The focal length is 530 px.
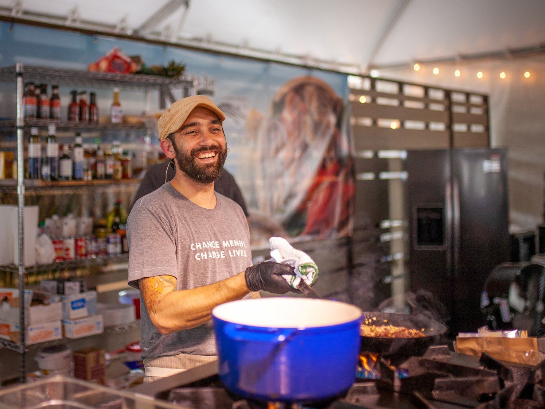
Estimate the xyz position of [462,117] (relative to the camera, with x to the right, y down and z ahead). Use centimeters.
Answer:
(229, -105, 636)

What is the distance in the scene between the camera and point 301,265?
4.20ft

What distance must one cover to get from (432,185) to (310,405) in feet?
14.9

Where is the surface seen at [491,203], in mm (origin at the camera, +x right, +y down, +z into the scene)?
(2180, -15, 5274)

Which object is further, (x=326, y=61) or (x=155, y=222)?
(x=326, y=61)

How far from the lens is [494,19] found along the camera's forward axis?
16.4 feet

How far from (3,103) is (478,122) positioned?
527cm

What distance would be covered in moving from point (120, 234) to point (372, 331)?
8.36 feet

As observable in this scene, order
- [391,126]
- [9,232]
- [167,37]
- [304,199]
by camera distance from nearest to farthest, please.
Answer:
[9,232] → [167,37] → [304,199] → [391,126]

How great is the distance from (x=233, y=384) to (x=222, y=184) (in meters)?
1.65

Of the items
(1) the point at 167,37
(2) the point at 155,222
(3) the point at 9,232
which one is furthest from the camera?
(1) the point at 167,37

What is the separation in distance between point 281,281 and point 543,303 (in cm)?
256

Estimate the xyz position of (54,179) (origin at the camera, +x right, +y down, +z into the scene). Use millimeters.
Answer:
(-1329, -153, 3250)

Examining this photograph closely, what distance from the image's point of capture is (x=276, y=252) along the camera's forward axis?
4.56ft

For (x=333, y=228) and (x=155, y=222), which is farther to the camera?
(x=333, y=228)

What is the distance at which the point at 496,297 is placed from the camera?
384cm

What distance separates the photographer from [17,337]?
3.09m

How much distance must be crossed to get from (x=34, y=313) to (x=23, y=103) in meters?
1.23

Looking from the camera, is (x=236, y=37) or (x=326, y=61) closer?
(x=236, y=37)

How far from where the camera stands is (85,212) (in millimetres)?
3703

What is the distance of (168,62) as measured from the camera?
155 inches

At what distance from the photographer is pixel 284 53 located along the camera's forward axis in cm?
484

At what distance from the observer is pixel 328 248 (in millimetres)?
5227
